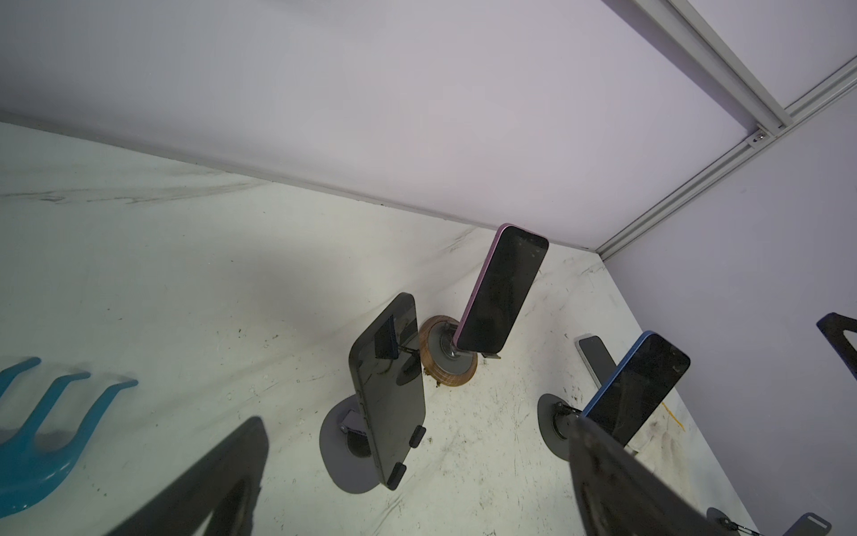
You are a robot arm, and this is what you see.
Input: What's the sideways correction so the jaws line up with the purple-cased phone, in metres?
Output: right 0.089
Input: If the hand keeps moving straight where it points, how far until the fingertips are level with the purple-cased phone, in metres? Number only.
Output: 0.235
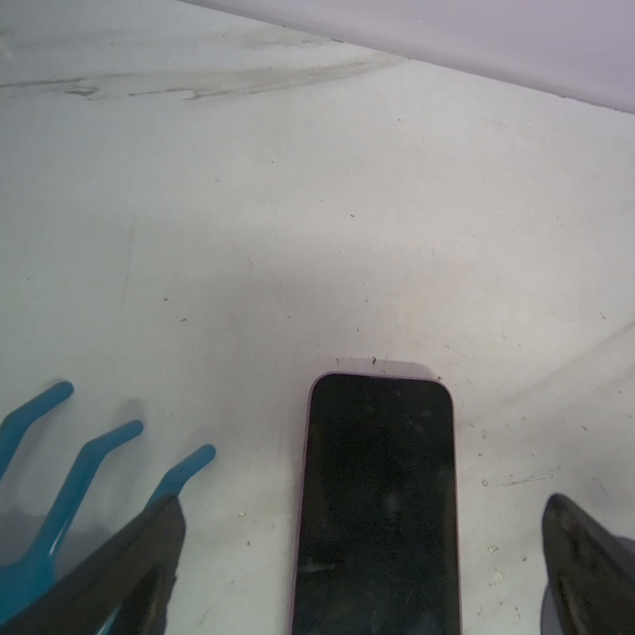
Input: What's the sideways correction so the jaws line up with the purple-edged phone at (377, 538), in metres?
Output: right 0.004
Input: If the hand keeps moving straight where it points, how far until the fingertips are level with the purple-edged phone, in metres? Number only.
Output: 0.034
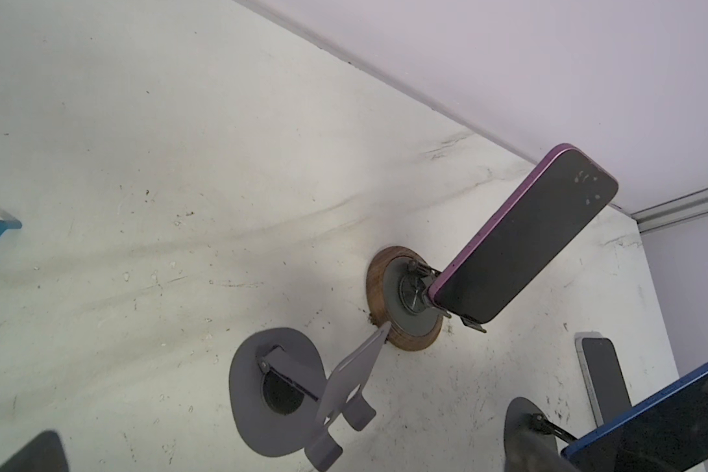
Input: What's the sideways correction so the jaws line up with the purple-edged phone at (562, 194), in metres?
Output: right 0.195
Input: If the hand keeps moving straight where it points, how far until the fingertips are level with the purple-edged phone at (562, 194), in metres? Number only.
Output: 0.222
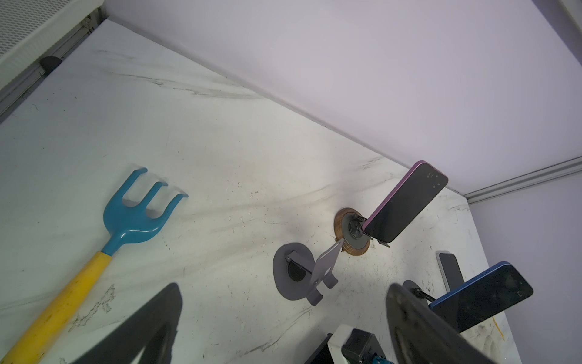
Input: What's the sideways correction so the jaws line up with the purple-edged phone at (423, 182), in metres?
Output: right 0.219
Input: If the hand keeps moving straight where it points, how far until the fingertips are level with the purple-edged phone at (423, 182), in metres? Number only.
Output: 0.227
